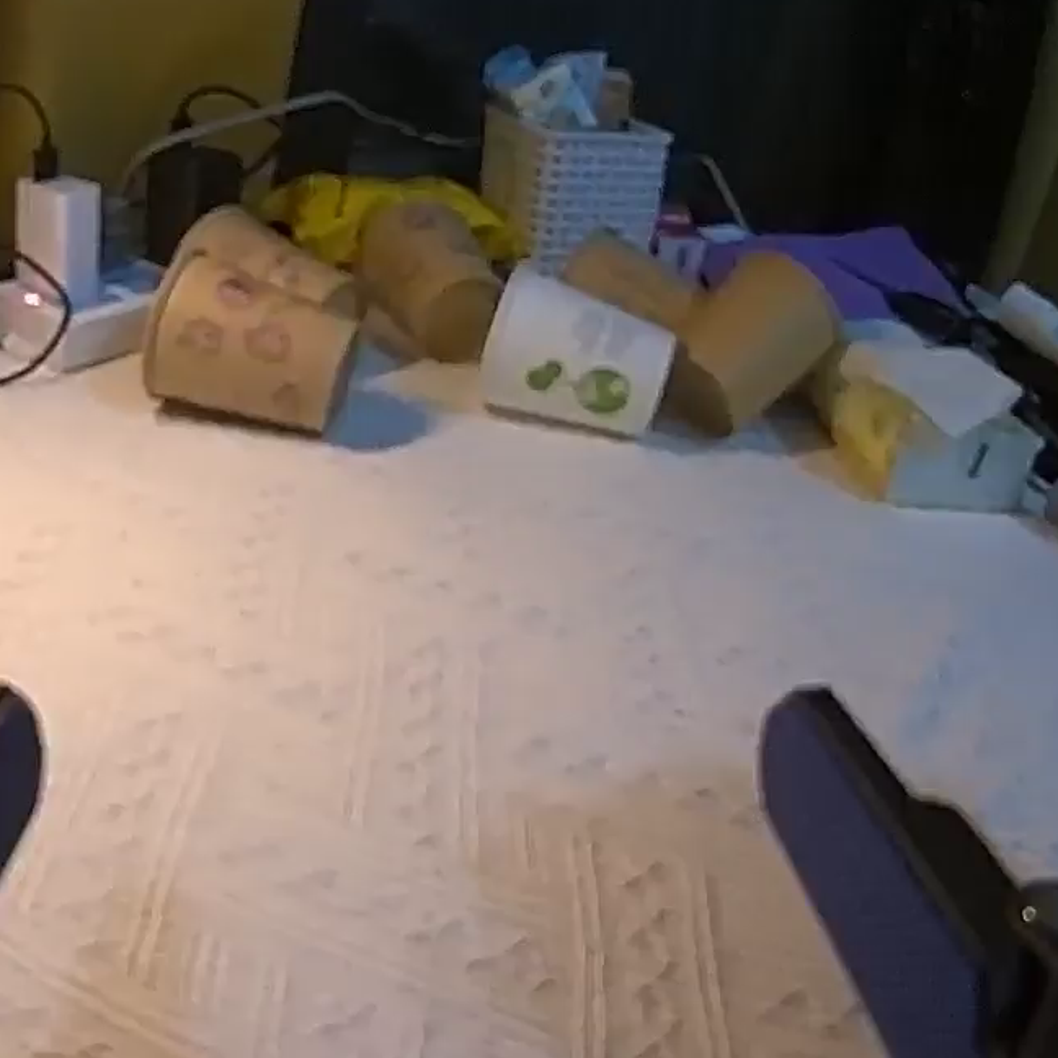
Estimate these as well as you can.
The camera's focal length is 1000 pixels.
A gripper closing on the kraft-paper cup @ (x=232, y=346) needs an opening of about 5.8 cm.
The longest visible dimension of the kraft-paper cup @ (x=232, y=346) is 8.9 cm.
For the white basket versus the kraft-paper cup @ (x=232, y=346), closer to the camera is the kraft-paper cup.
